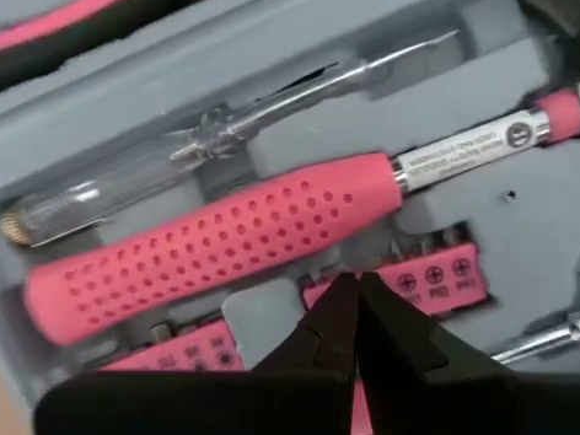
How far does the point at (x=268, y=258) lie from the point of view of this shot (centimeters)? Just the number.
10.0
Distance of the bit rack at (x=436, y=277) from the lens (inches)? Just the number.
3.9
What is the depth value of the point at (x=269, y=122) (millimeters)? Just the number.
102
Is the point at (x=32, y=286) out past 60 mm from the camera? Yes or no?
yes
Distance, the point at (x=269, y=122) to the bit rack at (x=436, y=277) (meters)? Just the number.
0.058
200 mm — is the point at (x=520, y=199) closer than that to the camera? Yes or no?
yes
